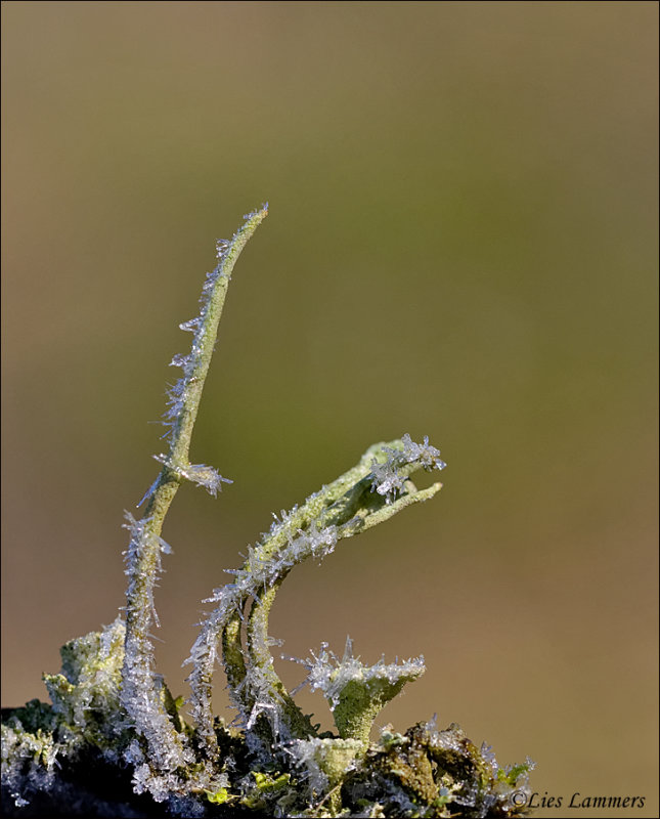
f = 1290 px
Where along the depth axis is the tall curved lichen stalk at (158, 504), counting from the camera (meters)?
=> That's 0.065 m.
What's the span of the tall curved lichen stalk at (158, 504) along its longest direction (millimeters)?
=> Somewhere around 28 mm.
